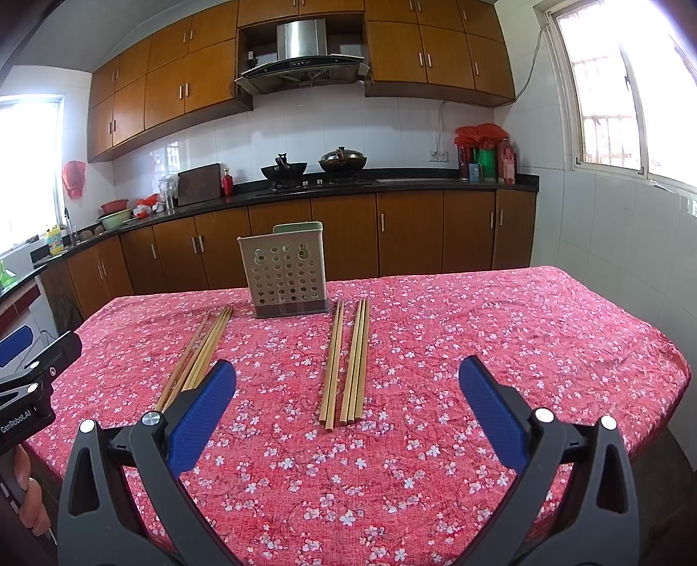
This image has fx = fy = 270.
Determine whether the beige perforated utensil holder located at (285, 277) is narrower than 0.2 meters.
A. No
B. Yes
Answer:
B
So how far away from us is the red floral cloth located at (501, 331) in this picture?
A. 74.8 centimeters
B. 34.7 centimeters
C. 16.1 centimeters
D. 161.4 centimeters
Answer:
B
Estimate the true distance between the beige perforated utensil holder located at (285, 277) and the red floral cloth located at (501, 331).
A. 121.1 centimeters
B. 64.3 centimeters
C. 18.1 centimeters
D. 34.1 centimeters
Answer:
D
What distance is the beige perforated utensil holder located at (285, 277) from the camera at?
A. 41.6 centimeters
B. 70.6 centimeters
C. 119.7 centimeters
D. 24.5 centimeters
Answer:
A
